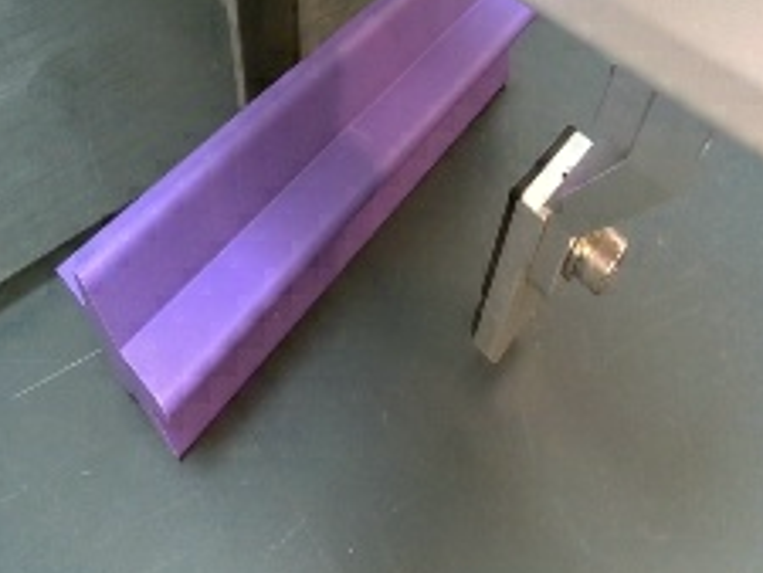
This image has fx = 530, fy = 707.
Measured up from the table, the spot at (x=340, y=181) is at 2.7 cm.
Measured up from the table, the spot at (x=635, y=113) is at 6.0 cm.
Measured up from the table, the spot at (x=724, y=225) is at 0.0 cm.
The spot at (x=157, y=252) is 3.6 cm above the table.
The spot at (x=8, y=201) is 1.8 cm above the table.
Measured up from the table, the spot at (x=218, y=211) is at 3.4 cm.
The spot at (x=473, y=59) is 2.7 cm above the table.
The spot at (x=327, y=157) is 2.7 cm above the table.
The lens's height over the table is 11.6 cm.
